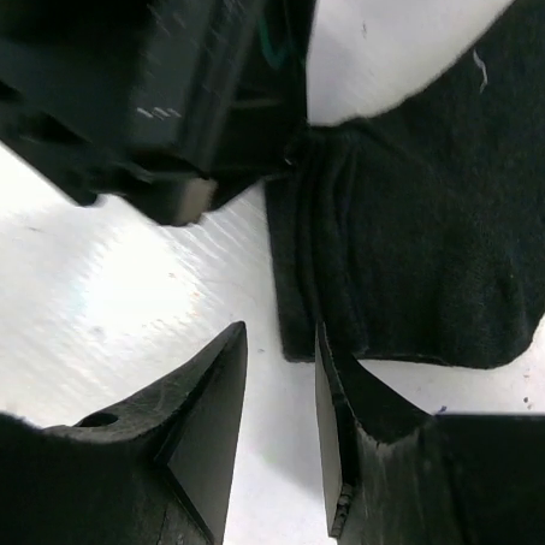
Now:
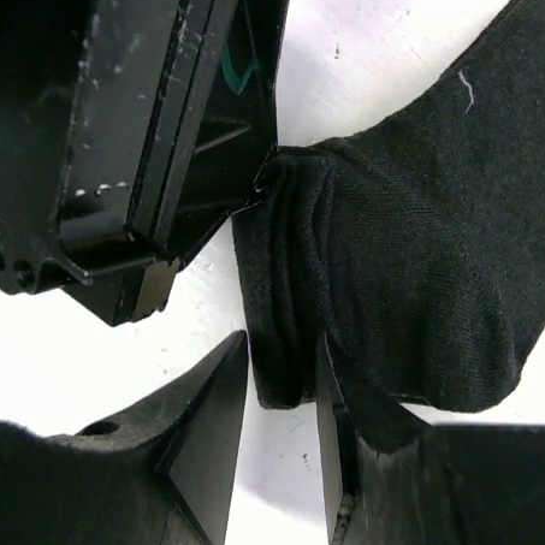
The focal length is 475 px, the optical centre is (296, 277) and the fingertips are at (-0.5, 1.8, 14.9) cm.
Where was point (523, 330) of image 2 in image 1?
[536, 295]
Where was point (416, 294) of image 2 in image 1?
[432, 259]
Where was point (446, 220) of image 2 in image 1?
[461, 192]
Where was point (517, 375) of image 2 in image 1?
[529, 337]
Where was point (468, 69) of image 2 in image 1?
[482, 50]
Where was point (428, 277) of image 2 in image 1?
[444, 243]
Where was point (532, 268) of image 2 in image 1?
[544, 237]
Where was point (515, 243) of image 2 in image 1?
[528, 213]
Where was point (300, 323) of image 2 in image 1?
[320, 283]
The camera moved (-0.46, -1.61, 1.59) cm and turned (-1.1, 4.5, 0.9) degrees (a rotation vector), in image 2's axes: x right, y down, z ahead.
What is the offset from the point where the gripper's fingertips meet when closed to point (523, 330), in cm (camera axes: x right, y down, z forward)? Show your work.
In image 1: (536, 295)
Lens distortion: small
Corrected for the turn = (536, 295) rotated by (1.1, -4.5, -0.9) degrees = (491, 282)
Disparity in y = 282 - 330 = -48 px
Pixels from centre = 282 - 277 = 5 px
Depth = (focal length * move down - pixels from centre * move ahead) / disparity = (475 * (-1.61) - 5 * 1.59) / (-48) = (-764.75 - 7.95) / (-48) = -772.7 / (-48) = 16.1 cm
Right of the camera = (x - centre x) * depth / focal length = (523 - 296) * 16.1 / 475 = 7.7 cm
Down from the camera = (y - centre y) * depth / focal length = (330 - 277) * 16.1 / 475 = 1.8 cm
Offset = (right, down, depth) - fingertips = (7.7, 1.8, 16.1) - (-0.5, 1.8, 14.9) = (8.2, 0.0, 1.2) cm
Between the fingers? no
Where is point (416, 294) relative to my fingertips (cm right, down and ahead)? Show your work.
In image 1: (432, 259)
Lens distortion: small
Corrected for the turn = (432, 259) rotated by (1.1, -4.5, -0.9) degrees = (392, 248)
Disparity in y = 248 - 294 = -46 px
Pixels from centre = 248 - 277 = -29 px
Depth = (focal length * move down - pixels from centre * move ahead) / disparity = (475 * (-1.61) - (-29) * 1.59) / (-46) = (-764.75 - (-46.11)) / (-46) = -718.64 / (-46) = 15.6 cm
Right of the camera = (x - centre x) * depth / focal length = (416 - 296) * 15.6 / 475 = 3.9 cm
Down from the camera = (y - centre y) * depth / focal length = (294 - 277) * 15.6 / 475 = 0.6 cm
Offset = (right, down, depth) - fingertips = (3.9, 0.6, 15.6) - (-0.5, 1.8, 14.9) = (4.4, -1.2, 0.7) cm
Between the fingers? maybe
